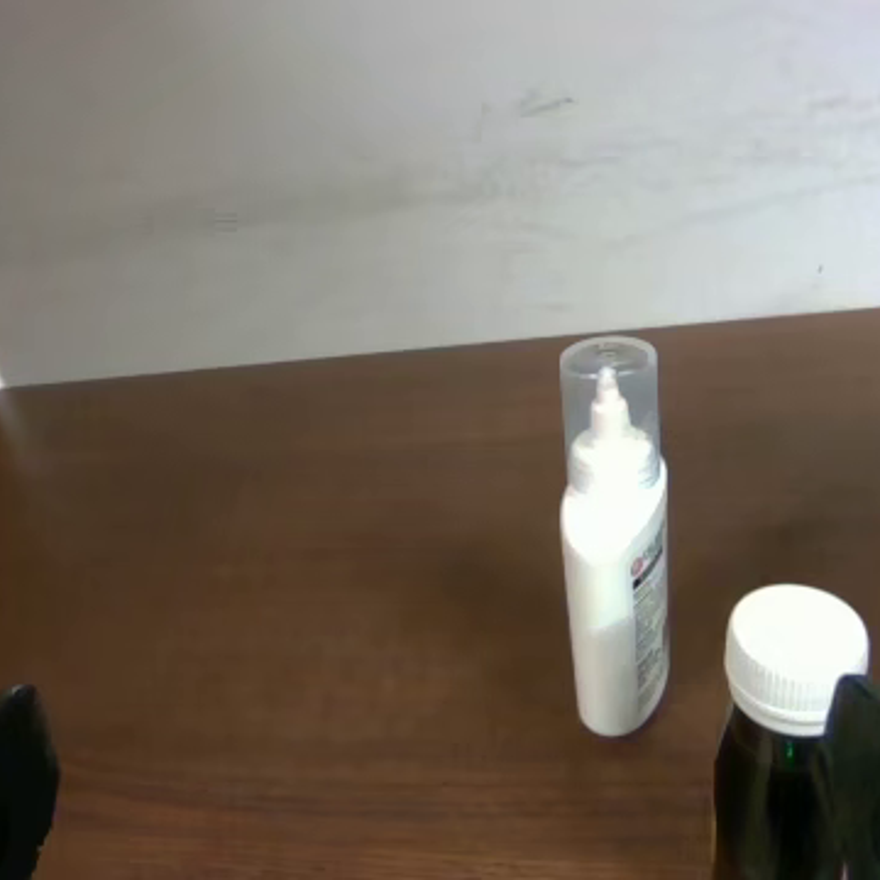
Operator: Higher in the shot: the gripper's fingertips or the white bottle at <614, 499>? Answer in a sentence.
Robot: The white bottle at <614, 499> is higher in the shot.
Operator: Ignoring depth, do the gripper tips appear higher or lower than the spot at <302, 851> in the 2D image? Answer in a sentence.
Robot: The gripper tips are higher in the 2D image.
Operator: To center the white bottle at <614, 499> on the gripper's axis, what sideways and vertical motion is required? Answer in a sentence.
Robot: The sideways and vertical offset from the gripper's axis to the white bottle at <614, 499> is 2.1in right and 2.0in down.
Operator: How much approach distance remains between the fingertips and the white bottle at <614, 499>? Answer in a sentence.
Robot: The approach-axis offset between the TCP and the white bottle at <614, 499> is 5.6in.
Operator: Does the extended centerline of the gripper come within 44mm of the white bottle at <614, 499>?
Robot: No.
